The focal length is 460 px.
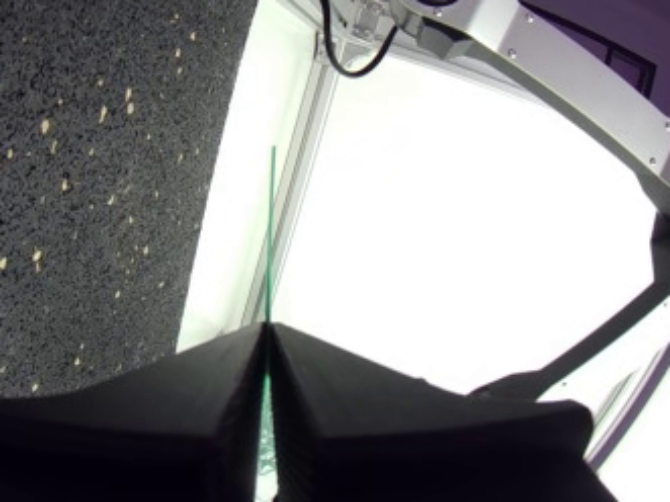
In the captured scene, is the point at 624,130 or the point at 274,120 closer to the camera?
the point at 624,130

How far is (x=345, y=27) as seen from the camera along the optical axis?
1.897 ft

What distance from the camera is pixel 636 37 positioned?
2248 millimetres

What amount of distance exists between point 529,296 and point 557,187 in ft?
0.636

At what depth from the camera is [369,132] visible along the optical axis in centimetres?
70.8

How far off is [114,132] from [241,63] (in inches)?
7.37

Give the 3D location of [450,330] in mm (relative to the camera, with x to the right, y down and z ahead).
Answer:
(207, 143, 798)

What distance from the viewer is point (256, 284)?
2.525 ft

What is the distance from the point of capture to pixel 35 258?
0.166m

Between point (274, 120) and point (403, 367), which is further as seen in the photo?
point (403, 367)

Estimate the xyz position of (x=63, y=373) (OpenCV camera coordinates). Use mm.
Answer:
(-147, 72, 217)

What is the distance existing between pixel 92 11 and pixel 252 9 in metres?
0.183

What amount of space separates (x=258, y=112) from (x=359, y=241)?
1.181 feet

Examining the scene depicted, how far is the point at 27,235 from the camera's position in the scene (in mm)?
156

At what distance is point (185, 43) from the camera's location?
0.228 m

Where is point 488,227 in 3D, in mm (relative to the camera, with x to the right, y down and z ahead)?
(255, -35, 732)

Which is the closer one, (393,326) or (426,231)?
(426,231)

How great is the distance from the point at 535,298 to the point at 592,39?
94.19 inches

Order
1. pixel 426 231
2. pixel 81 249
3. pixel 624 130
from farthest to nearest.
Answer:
pixel 426 231 → pixel 624 130 → pixel 81 249

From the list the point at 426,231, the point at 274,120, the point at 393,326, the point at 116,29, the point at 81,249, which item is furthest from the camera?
the point at 393,326

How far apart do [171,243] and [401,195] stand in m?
0.481

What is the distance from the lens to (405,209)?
741 millimetres

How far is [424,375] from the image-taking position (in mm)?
831
